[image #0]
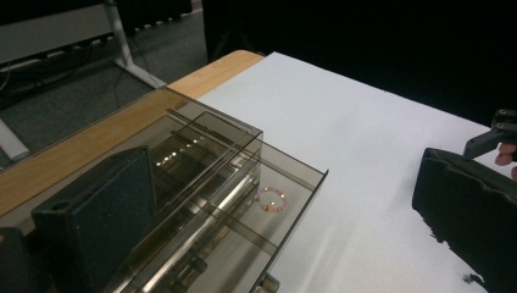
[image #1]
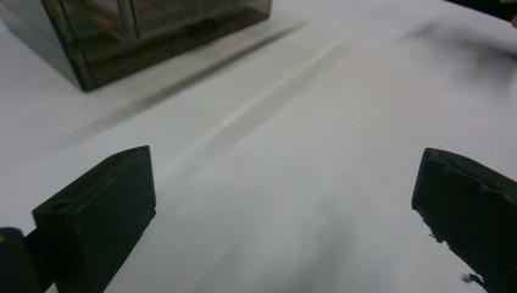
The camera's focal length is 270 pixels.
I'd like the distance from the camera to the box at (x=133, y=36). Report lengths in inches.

5.0 in.

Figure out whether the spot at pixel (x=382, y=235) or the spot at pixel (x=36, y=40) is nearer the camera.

The spot at pixel (x=382, y=235).

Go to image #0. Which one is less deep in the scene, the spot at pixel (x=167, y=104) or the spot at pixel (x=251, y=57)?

The spot at pixel (x=167, y=104).

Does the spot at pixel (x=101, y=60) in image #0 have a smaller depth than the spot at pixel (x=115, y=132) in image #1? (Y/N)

N.

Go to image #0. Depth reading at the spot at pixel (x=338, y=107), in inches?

17.9 in.

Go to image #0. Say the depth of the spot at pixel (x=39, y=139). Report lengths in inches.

50.2 in.

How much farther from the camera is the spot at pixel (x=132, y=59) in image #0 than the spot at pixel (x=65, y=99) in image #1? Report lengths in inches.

65.7 in.

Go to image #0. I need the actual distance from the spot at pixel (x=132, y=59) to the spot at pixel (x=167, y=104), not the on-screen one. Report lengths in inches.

72.6 in.

